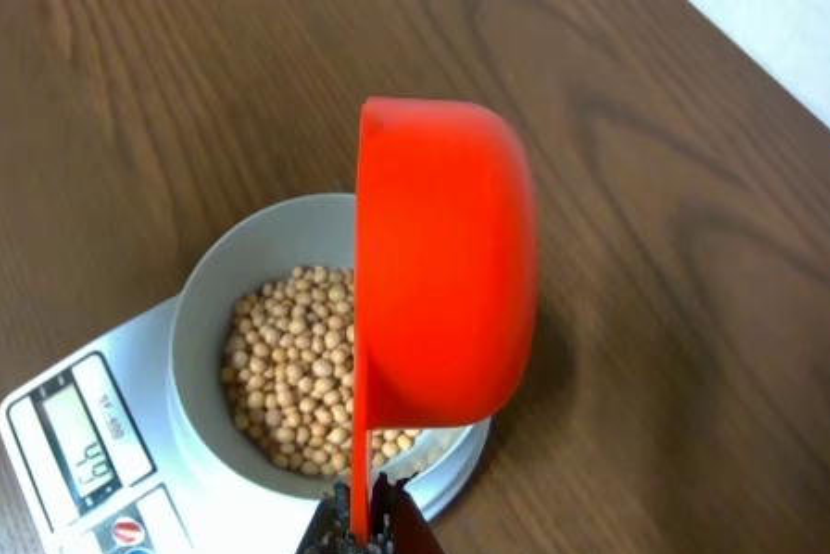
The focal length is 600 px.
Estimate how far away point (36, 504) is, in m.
0.273
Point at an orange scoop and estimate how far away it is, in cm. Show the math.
Pixel: (447, 204)
Edge pixels: (355, 321), (531, 324)
Span in the image = sqrt((531 - 355)**2 + (324 - 321)**2) = 176 px
Physical span ~ 2.8 cm
Depth = focal length * physical span / span in the image = 600 * 2.8 / 176 = 9.5 cm
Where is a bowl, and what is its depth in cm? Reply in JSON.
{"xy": [299, 234], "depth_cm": 25.0}
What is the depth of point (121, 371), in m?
0.285
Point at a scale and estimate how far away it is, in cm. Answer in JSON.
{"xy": [171, 538], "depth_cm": 26.0}
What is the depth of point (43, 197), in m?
0.346
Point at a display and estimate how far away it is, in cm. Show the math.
Pixel: (88, 464)
Edge pixels: (57, 392), (97, 488)
Span in the image = sqrt((97 - 57)**2 + (488 - 392)**2) = 104 px
Physical span ~ 5.0 cm
Depth = focal length * physical span / span in the image = 600 * 5.0 / 104 = 28.8 cm
